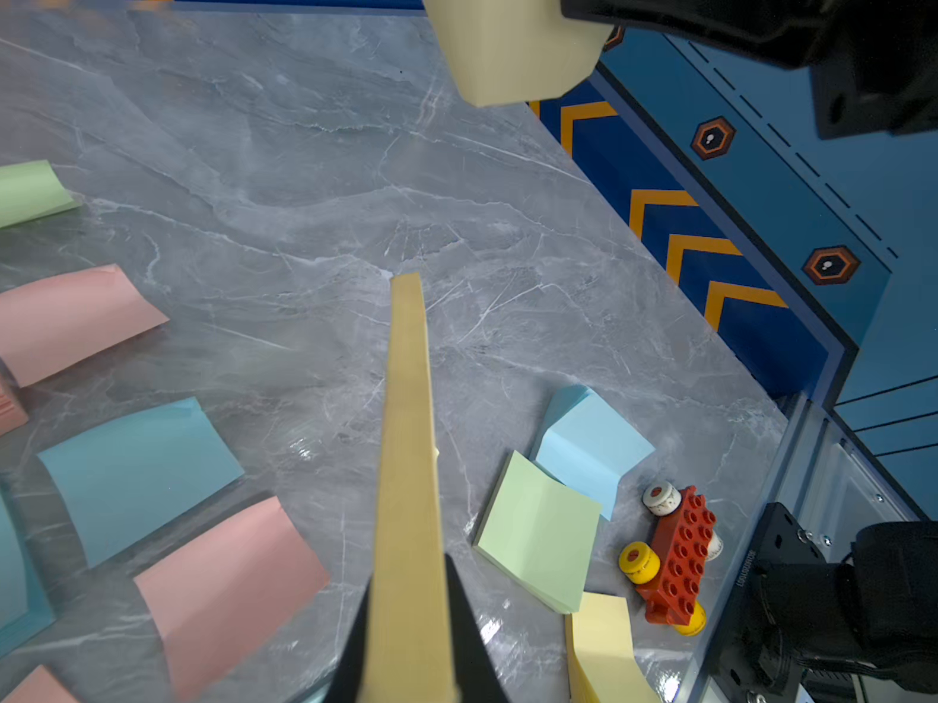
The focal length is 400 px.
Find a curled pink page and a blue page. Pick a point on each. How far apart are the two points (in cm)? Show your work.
Curled pink page: pixel (50, 322), depth ≈ 23.5 cm
Blue page: pixel (149, 463), depth ≈ 22.2 cm
Gap across the image ≈ 10.0 cm
Depth gap = 23.5 − 22.2 = 1.3 cm
Straight-line distance = √(gap across the image² + depth gap²) = √(10.0² + 1.3²) = 10.1 cm
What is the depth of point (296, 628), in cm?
22.3
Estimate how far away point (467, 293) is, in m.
0.380
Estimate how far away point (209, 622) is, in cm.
20.9
